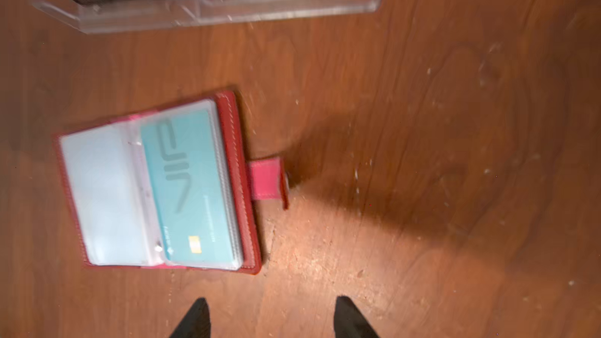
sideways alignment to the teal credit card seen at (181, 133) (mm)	left: 52
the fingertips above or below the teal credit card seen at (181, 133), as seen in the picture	below
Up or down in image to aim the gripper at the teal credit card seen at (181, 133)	up
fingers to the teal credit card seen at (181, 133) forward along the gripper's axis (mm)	84
